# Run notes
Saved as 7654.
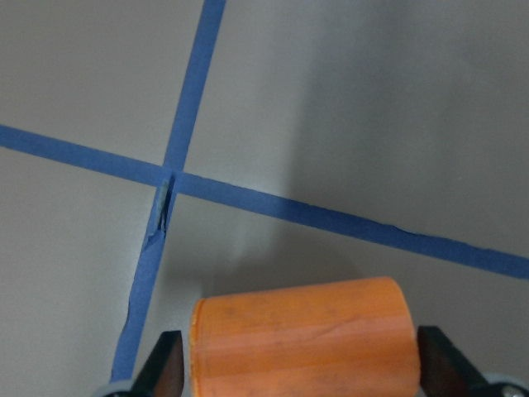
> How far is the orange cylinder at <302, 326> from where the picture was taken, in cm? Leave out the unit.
13.9
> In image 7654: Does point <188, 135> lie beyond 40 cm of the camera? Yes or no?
No
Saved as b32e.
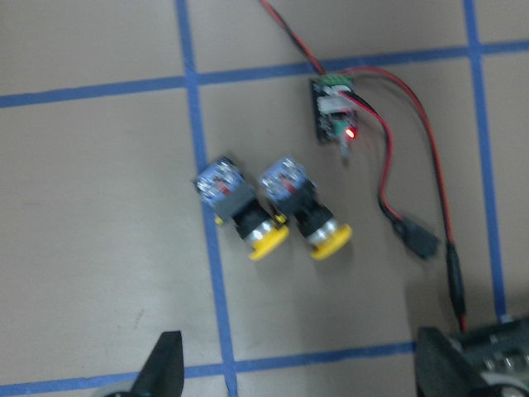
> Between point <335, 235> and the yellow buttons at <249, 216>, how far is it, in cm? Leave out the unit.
6.8
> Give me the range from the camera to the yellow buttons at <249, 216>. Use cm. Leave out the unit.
29.2
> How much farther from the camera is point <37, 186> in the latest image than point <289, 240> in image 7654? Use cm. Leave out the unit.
13.9
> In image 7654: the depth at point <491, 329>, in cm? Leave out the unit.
17.6
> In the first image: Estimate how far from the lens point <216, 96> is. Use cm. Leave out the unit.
17.9
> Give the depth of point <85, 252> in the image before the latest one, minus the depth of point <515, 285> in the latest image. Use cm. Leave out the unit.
-15.0
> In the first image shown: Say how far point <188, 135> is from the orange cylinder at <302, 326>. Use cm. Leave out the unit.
10.0
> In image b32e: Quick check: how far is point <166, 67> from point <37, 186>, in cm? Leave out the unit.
14.5
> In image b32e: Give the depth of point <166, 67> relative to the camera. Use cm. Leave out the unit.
31.7
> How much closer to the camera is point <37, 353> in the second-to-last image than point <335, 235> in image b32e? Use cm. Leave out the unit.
11.3
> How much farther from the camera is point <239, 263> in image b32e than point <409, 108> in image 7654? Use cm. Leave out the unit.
14.7
